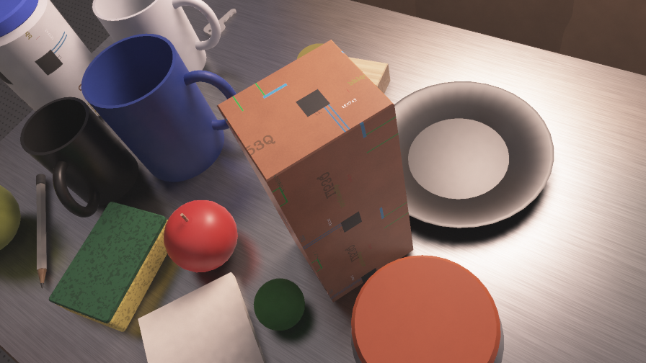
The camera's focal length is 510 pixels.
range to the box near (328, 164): 276 mm
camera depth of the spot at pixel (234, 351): 397 mm
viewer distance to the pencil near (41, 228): 504 mm
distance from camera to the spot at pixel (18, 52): 485 mm
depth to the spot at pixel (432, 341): 236 mm
